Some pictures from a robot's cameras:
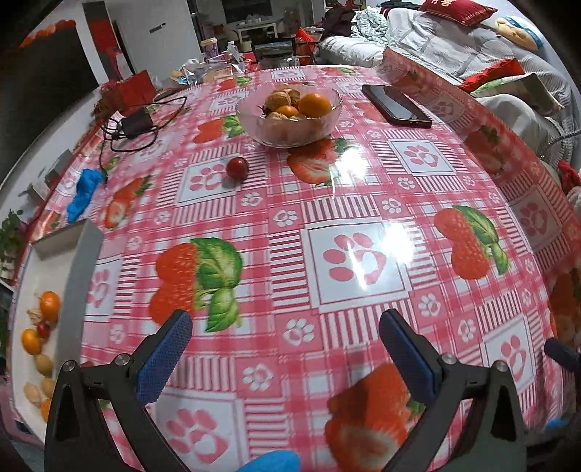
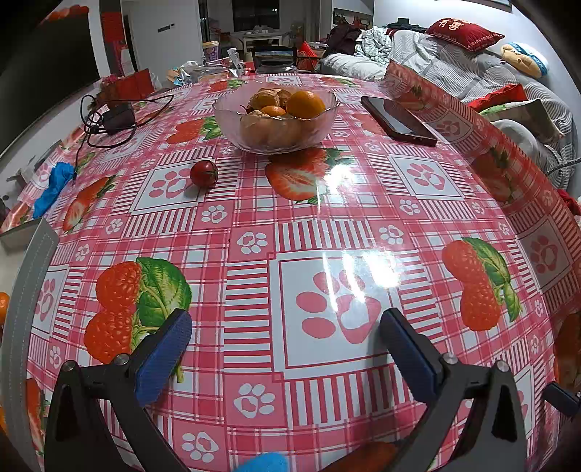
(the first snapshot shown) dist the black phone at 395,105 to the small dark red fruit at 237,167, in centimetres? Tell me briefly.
About 27.8 centimetres, straight-line.

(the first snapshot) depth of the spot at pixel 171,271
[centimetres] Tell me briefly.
It's roughly 17.1 centimetres from the lens.

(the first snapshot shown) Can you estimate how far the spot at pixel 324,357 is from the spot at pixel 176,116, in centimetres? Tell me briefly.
Just about 47.9 centimetres.

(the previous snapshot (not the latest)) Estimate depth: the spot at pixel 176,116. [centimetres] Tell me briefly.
36.0 centimetres, roughly.

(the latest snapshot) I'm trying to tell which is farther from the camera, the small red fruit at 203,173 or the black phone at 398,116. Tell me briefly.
The black phone is more distant.

